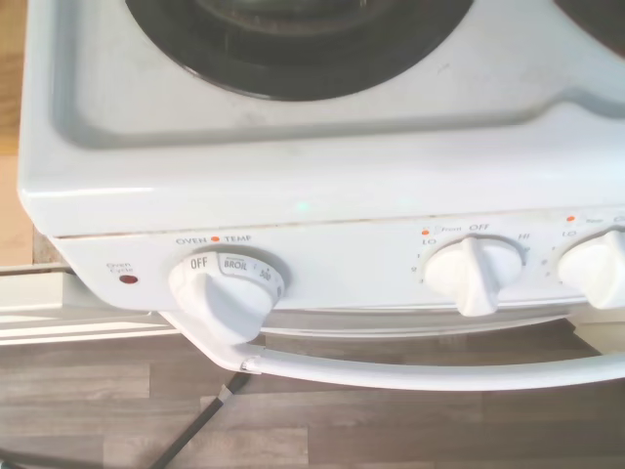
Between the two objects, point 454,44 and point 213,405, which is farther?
point 213,405

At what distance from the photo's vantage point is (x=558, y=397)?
1.190m

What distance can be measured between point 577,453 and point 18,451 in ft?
3.716

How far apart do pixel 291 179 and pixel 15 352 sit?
1.192 m

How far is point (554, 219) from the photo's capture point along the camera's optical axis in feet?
0.943

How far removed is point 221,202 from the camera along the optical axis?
0.270m

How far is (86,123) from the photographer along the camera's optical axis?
0.276 m

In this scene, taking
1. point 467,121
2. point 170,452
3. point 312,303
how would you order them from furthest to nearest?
point 170,452 > point 312,303 > point 467,121

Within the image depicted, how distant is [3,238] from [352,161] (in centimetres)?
26.2

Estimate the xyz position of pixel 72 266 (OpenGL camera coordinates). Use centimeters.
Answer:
(-12.8, -1.5, -30.4)

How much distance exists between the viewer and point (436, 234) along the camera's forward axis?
0.294 metres

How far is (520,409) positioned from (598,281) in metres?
0.974

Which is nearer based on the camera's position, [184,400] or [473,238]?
[473,238]

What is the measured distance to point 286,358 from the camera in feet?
1.304

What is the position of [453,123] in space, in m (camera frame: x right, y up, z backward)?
(0.062, 0.054, -0.275)

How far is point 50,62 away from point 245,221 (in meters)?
0.115

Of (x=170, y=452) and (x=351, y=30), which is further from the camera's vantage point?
(x=170, y=452)

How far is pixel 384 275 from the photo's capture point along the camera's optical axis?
32.3 centimetres

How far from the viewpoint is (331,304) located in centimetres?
34.7

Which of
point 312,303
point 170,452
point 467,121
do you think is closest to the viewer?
point 467,121

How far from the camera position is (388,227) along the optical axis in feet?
0.944

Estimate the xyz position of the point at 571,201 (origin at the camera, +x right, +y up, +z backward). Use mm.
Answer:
(118, 17, -277)

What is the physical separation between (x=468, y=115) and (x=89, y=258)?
0.200m
